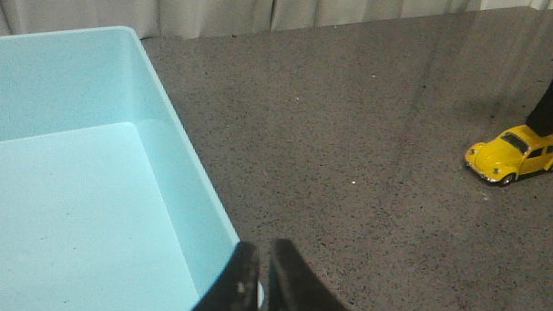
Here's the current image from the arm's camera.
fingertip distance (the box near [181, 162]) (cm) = 19.5
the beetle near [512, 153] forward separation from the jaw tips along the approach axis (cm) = 31.9
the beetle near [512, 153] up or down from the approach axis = down
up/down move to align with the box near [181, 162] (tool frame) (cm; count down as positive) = 3.1
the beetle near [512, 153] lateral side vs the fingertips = right
